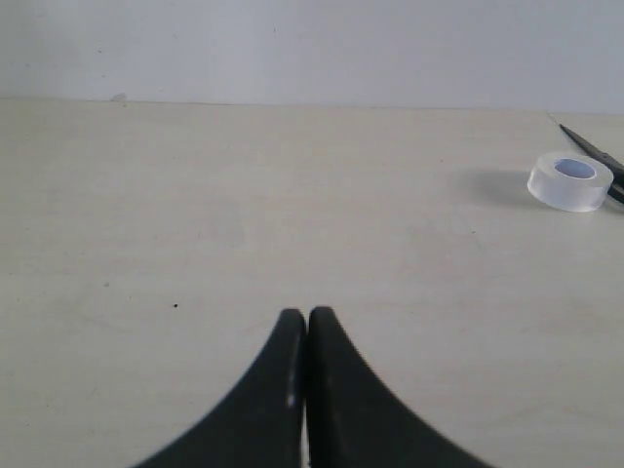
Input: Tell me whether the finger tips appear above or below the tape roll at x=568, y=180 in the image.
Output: below
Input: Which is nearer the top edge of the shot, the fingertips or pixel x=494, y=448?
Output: the fingertips
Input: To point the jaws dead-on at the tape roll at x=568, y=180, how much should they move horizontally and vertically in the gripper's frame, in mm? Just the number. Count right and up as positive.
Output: +256, -62
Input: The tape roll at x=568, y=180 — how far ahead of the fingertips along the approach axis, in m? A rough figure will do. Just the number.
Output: 0.35
